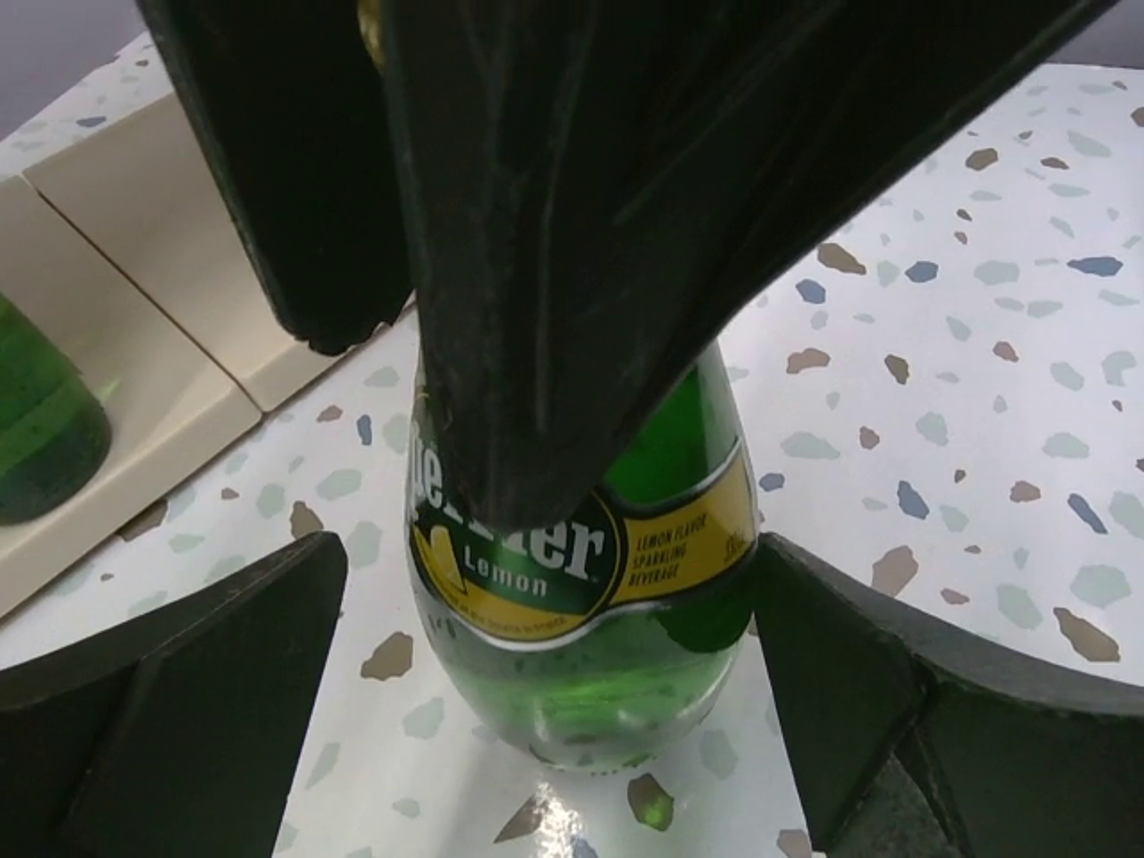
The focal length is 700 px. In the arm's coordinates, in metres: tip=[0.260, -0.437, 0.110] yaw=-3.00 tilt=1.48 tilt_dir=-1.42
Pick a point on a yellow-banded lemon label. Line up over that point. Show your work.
Yellow-banded lemon label: pixel (538, 585)
Spot straight below the gripper: (544, 549)
Offset right in the picture: about 0.007 m
Offset up in the picture: about -0.027 m
Picture right, in the arm's axes = (cos(yaw), sin(yaw)) = (cos(-3.00), sin(-3.00)) = (-0.990, -0.141)
Picture up, in the arm's axes = (-sin(yaw), cos(yaw)) = (0.141, -0.990)
Move = offset right * picture right + offset up * picture up = 0.007 * (-0.990, -0.141) + (-0.027) * (0.141, -0.990) = (-0.011, 0.026) m
New position = tip + move = (0.260, -0.437) + (-0.011, 0.026) = (0.249, -0.411) m
Distance to move = sqrt((-0.011)^2 + 0.026^2) = 0.028 m
Already lined up (within 0.02 m)? 0.028 >= 0.02, so no
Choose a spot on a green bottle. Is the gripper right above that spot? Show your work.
Green bottle: pixel (585, 633)
Spot straight below the gripper: (544, 549)
Offset right in the picture: about 0.013 m
Offset up in the picture: about -0.031 m
Picture right, in the arm's axes = (cos(yaw), sin(yaw)) = (cos(-3.00), sin(-3.00)) = (-0.990, -0.141)
Picture up, in the arm's axes = (-sin(yaw), cos(yaw)) = (0.141, -0.990)
Move = offset right * picture right + offset up * picture up = 0.013 * (-0.990, -0.141) + (-0.031) * (0.141, -0.990) = (-0.017, 0.029) m
New position = tip + move = (0.260, -0.437) + (-0.017, 0.029) = (0.243, -0.408) m
Distance to move = sqrt((-0.017)^2 + 0.029^2) = 0.034 m
Lined up (within 0.02 m)? 0.034 >= 0.02, so no
